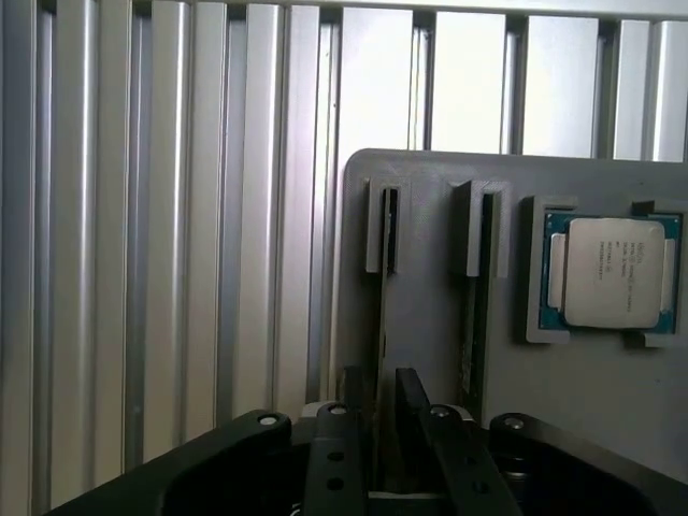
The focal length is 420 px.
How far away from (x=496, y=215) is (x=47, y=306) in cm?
19.0

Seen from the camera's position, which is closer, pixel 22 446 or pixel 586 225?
pixel 586 225

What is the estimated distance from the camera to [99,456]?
0.600 ft

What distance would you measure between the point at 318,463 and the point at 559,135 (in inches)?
6.55

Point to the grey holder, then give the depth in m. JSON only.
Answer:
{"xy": [430, 215], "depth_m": 0.174}

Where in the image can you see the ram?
(384, 290)

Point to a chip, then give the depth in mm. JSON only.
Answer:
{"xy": [614, 269], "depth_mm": 161}

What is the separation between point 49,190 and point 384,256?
0.485 ft

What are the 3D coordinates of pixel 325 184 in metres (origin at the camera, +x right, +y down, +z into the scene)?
(-0.008, -0.034, 0.181)

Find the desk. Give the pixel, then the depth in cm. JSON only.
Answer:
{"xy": [162, 215], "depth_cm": 18.1}

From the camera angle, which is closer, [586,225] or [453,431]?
[453,431]

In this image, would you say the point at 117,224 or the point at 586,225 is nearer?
the point at 586,225

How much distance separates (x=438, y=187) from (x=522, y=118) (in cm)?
5.0

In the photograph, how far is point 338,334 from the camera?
0.591ft

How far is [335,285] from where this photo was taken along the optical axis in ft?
0.59

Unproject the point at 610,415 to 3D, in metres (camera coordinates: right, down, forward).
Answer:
(0.113, 0.064, 0.176)

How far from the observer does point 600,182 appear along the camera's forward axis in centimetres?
17.4

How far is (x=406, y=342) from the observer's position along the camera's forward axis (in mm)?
176

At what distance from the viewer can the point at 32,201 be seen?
181 millimetres

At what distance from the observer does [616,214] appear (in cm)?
17.4

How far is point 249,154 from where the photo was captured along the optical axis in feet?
0.59
